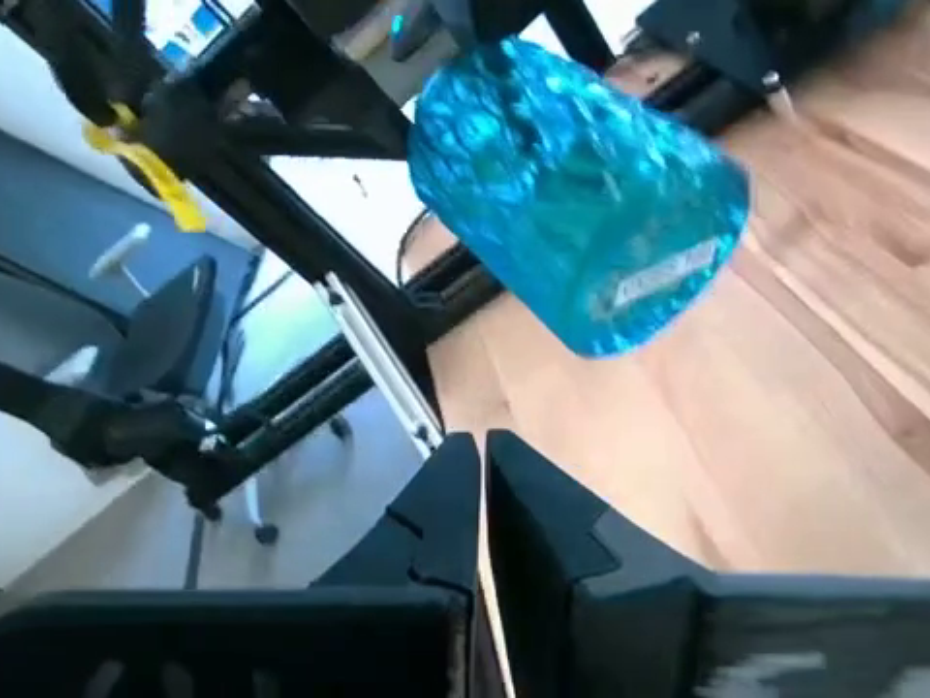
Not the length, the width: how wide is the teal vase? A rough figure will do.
Approx. 0.06 meters
